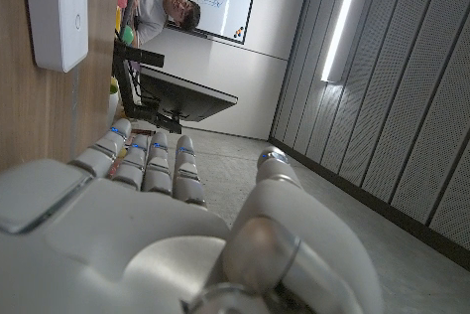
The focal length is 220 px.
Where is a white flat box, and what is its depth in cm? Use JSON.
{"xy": [58, 11], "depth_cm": 19.2}
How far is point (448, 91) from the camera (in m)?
1.098
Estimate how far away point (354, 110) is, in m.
1.582
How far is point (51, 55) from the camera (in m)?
0.208
